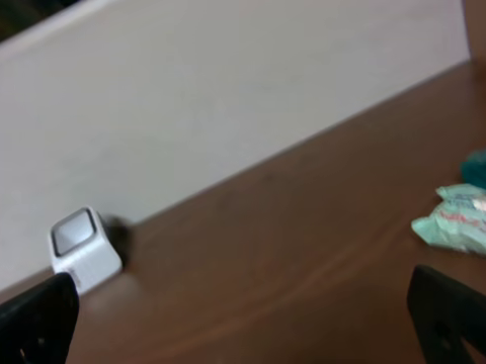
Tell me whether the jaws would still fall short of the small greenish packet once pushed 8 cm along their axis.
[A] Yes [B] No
[A] Yes
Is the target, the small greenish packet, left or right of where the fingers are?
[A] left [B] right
[B] right
